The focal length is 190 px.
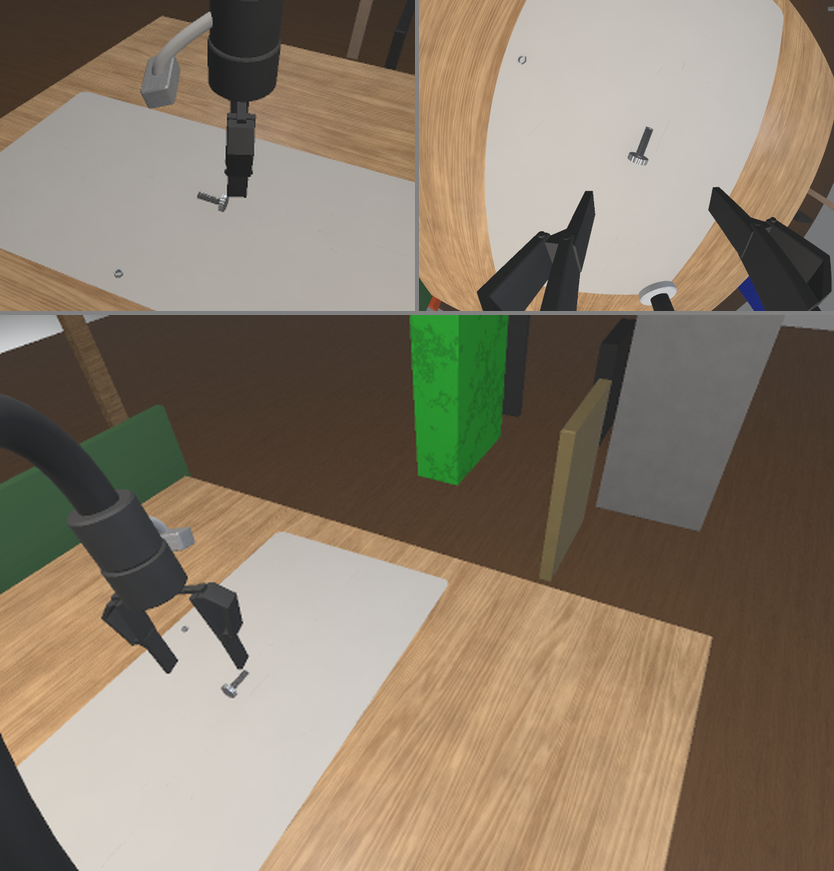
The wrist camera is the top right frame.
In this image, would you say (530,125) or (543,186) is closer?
(530,125)

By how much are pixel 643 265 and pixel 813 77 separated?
567 millimetres

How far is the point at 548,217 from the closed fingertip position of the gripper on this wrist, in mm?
165

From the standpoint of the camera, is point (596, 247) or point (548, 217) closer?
point (548, 217)

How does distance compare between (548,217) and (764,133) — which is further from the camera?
(764,133)

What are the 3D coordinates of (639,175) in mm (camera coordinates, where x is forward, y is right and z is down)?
(238, 17, 26)

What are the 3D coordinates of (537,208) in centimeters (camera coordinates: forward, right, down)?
(22.7, -12.1, 7.3)

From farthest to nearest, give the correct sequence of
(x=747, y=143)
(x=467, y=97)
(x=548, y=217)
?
1. (x=747, y=143)
2. (x=548, y=217)
3. (x=467, y=97)

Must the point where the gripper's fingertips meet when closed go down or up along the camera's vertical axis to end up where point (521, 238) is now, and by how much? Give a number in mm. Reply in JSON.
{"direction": "down", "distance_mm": 90}

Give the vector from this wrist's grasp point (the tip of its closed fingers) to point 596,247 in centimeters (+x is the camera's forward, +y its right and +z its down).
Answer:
(11.8, -7.2, 10.8)

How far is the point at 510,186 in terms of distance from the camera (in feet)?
0.687

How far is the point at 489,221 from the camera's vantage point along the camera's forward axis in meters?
0.220

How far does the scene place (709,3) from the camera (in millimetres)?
173

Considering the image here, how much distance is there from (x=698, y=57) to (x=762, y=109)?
148 mm

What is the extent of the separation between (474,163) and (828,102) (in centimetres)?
79.8

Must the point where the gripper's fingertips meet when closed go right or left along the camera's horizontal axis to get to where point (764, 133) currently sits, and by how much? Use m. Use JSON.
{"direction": "right", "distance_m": 0.215}

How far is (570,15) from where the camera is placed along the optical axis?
0.157 m

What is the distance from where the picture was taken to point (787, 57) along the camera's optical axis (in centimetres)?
21.9

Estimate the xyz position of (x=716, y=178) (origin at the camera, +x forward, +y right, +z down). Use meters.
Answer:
(0.266, 0.142, 0.036)

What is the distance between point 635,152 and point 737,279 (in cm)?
60.6

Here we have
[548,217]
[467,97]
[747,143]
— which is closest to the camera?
[467,97]

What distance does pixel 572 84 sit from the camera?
7.32 inches

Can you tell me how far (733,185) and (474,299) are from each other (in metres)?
0.724

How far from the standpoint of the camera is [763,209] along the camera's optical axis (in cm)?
33.2

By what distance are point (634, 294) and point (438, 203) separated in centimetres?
44.1

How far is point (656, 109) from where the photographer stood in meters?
0.212

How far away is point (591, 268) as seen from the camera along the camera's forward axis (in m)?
0.285
